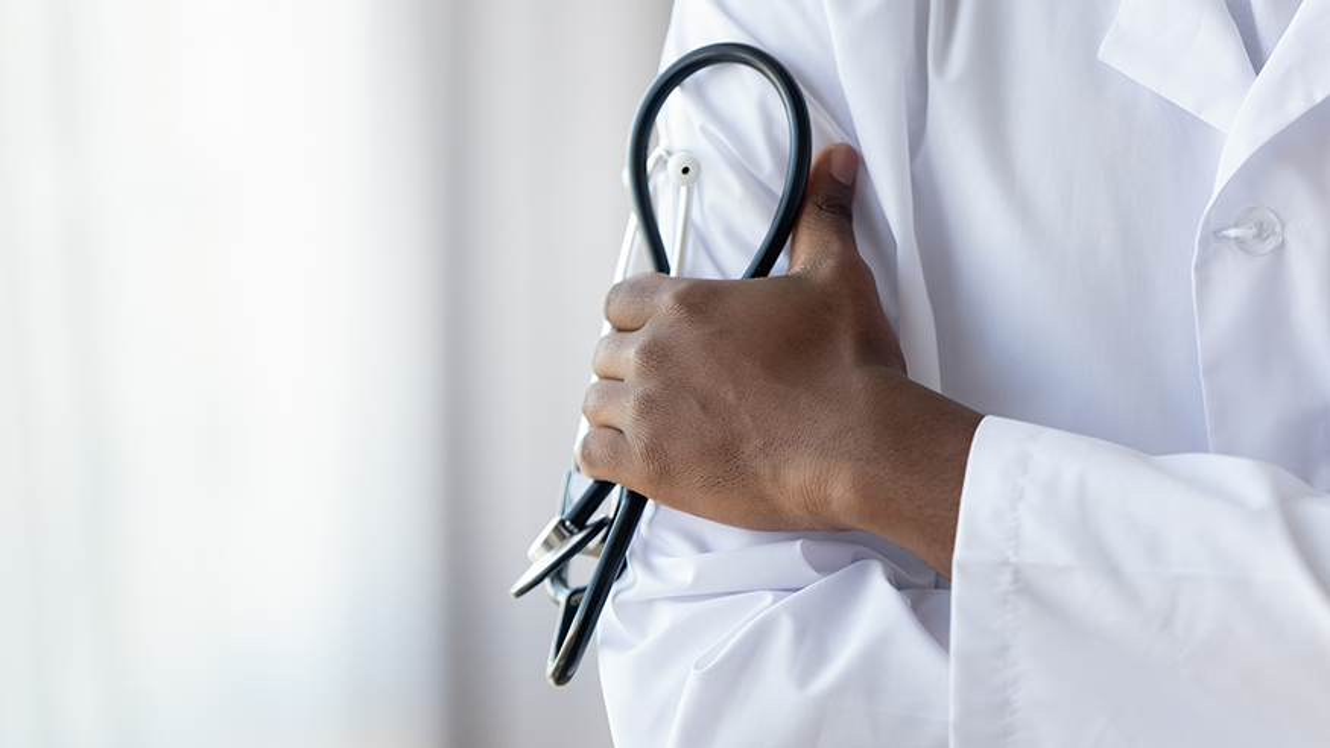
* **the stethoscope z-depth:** 393 millimeters
